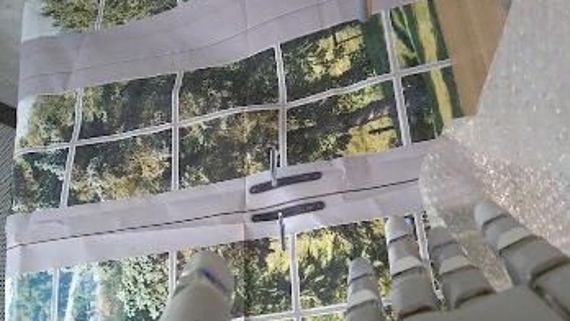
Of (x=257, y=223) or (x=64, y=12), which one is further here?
(x=64, y=12)

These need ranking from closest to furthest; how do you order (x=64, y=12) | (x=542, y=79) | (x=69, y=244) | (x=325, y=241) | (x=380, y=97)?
(x=542, y=79), (x=325, y=241), (x=380, y=97), (x=69, y=244), (x=64, y=12)

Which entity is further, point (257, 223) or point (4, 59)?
point (4, 59)

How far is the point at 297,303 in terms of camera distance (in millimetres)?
523

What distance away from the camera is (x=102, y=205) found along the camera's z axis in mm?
677

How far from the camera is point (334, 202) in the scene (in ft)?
1.81

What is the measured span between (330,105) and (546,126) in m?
0.45

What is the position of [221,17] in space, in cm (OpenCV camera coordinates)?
(-11.2, -24.6, 77.8)

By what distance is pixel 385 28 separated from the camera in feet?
2.08

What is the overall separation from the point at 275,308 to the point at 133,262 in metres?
0.25

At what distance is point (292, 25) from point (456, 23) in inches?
12.39

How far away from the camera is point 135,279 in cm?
61.1

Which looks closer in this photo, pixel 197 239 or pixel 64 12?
pixel 197 239

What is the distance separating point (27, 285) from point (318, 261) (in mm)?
484

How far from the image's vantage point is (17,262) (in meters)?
0.67

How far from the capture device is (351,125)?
0.60m

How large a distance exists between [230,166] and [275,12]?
0.28 m

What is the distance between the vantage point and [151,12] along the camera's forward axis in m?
0.86

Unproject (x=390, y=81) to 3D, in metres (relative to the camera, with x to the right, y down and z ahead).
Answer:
(0.175, -0.117, 0.600)

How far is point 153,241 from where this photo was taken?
2.057 ft

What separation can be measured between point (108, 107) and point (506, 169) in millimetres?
702

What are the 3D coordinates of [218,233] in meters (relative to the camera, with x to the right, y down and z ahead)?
(-0.103, 0.110, 0.602)

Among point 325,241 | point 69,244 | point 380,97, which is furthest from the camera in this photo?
point 69,244
